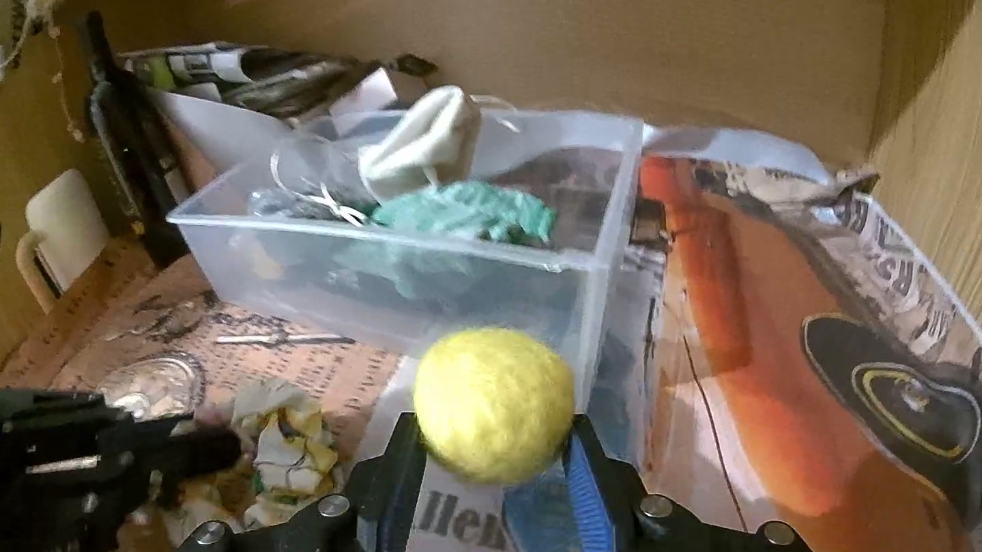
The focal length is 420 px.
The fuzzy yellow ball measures 4.2 centimetres across.
